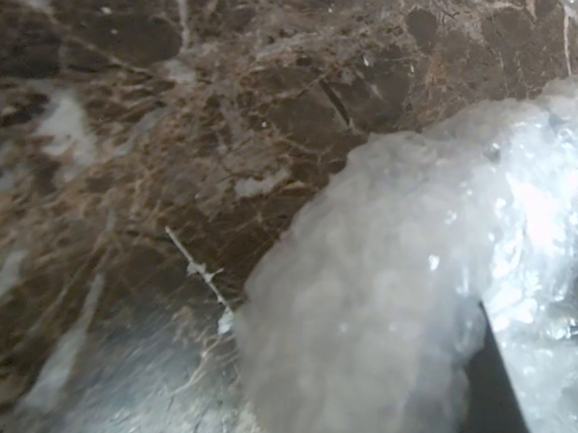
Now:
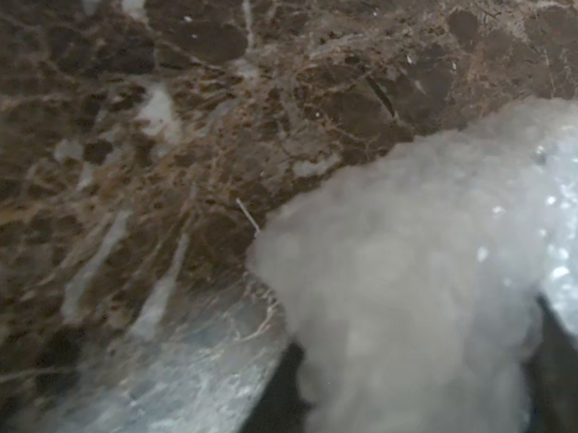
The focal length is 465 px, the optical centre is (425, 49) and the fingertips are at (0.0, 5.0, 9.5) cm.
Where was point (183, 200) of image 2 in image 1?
[97, 234]
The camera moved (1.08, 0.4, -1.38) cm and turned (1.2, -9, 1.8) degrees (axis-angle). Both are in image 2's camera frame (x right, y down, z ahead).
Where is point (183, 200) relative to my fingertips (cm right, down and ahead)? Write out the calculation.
Match in image 1: (97, 234)
Lens distortion: small
Without the rotation = (97, 234) rotated by (-1.2, 9, -1.8) degrees = (199, 237)
Parallax in y = 237 − 200 = 37 px
Pixels from centre = 237 − 49 = 188 px
Depth = (focal length × move down − pixels from centre × move ahead) ÷ parallax = (465 × 0.4 − 188 × (-1.38)) ÷ 37 = (186 − (-259.44)) ÷ 37 = 445.44 ÷ 37 = 12.0 cm
Right of the camera ≈ -6.3 cm
Down from the camera ≈ 3.7 cm
Offset = (right, down, depth) − fingertips = (-6.3, 3.7, 12.0) − (0.0, 5.0, 9.5) = (-6.3, -1.3, 2.5) cm
Would the fingertips close on that exact spot? no
